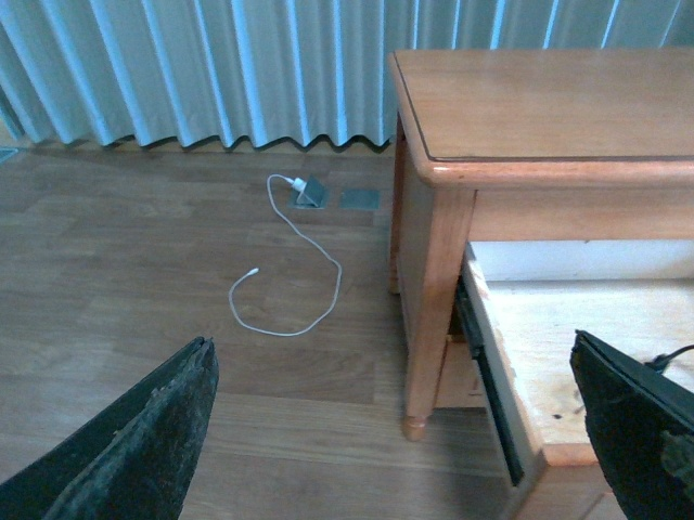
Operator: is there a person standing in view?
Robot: No, nobody in view.
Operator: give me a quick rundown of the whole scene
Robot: A wooden desk with a pulled-out drawer stands on the right, on a wood-look floor. A white cable lies on the floor to its left, plugged in at a floor outlet, and a pale blue pleated curtain hangs along the back. Two dark gripper fingers show at the bottom of the frame.
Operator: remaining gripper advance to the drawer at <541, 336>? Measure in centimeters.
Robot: 30 centimeters
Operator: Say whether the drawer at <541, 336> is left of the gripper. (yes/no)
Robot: no
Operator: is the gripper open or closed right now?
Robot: The gripper is open, with its two dark fingers spread wide apart.
